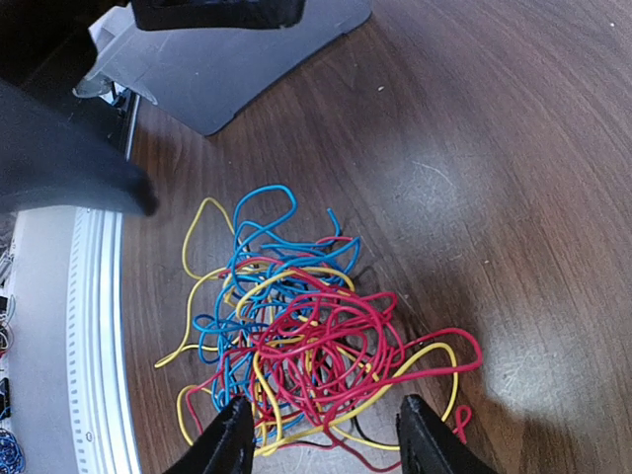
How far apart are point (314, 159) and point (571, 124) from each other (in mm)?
169

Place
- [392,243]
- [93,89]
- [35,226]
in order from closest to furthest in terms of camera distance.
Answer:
[392,243]
[93,89]
[35,226]

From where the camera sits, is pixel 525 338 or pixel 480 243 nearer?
pixel 525 338

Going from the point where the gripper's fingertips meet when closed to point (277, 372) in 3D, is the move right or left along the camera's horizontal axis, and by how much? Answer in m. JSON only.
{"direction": "left", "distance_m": 0.024}

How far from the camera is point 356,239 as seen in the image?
188mm

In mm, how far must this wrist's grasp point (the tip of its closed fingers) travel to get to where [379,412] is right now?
75

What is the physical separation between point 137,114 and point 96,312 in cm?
27.8

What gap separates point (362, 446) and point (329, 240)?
11.8 centimetres

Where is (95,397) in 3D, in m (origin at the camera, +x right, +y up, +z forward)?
(-0.222, -0.160, 0.251)

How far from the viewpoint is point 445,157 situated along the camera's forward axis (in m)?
0.183

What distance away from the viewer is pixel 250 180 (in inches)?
9.68

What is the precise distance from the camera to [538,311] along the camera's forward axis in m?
0.134

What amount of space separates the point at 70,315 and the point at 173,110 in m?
0.274

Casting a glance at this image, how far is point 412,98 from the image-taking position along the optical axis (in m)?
0.207

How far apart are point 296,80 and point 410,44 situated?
0.326 feet

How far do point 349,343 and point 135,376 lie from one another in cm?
19.4

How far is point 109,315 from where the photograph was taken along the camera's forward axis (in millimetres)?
277

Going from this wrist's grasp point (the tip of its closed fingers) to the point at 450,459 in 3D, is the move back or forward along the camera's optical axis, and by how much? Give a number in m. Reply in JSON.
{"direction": "back", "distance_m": 0.035}

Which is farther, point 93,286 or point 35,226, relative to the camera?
point 35,226

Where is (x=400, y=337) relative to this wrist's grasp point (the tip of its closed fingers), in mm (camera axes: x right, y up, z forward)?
(39, 3, 69)

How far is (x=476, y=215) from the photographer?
6.47 inches

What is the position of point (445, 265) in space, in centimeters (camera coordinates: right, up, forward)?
(6.4, -1.6, 16.4)

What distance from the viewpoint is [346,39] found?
0.258m

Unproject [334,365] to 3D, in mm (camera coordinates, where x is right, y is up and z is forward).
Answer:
(7, -67, 162)

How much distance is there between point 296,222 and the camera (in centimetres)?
21.3

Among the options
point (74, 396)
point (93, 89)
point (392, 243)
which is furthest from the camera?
point (74, 396)

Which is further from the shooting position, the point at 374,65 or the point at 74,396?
the point at 74,396
